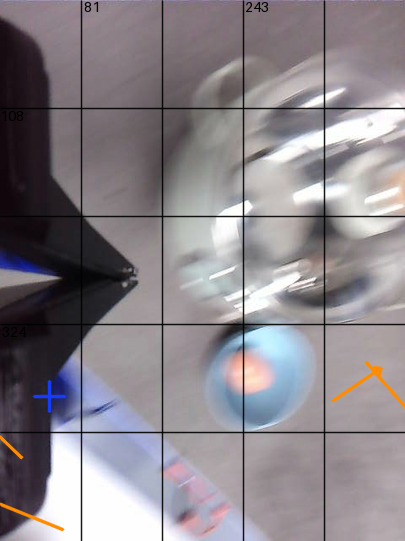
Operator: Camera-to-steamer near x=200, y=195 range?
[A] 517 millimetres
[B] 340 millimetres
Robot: B
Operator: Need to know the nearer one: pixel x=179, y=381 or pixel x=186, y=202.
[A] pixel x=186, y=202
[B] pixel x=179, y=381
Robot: A
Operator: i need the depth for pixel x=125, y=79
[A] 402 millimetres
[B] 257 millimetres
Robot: A
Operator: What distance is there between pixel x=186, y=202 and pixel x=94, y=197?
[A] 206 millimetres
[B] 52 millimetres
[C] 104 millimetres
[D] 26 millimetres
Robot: C
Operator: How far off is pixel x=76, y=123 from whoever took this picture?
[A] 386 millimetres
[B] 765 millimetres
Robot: A
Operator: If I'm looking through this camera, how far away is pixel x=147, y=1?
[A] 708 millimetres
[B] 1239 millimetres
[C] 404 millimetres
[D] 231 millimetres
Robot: C
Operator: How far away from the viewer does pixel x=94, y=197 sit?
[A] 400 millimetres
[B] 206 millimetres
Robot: A
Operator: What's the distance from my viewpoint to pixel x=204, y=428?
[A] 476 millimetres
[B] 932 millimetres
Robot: A
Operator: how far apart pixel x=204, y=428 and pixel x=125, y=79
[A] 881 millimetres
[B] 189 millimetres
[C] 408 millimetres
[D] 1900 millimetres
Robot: C
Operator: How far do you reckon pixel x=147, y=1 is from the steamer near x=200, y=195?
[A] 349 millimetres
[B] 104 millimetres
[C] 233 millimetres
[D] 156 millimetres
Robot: C
